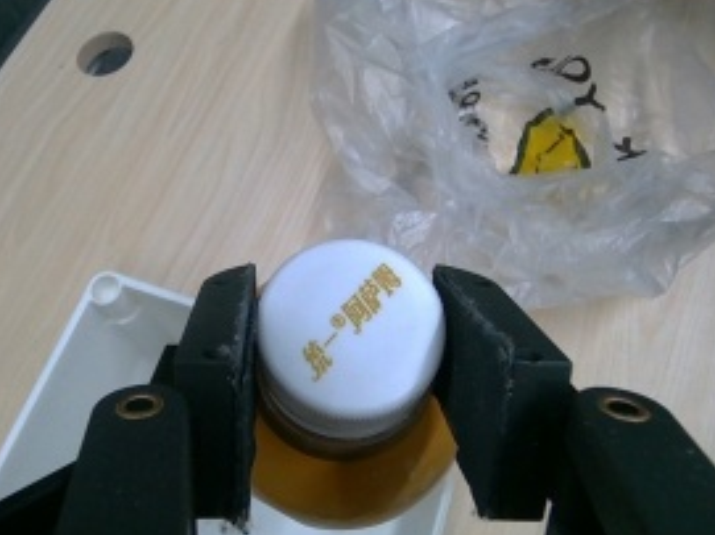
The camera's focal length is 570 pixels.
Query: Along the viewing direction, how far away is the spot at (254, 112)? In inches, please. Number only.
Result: 17.2
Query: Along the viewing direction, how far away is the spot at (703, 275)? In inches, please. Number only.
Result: 14.9
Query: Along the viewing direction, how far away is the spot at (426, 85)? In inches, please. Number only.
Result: 14.4
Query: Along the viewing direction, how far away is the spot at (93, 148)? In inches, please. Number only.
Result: 16.7
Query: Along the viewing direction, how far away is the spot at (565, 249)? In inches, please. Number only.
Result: 12.7
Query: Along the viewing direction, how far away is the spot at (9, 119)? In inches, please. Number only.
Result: 17.3
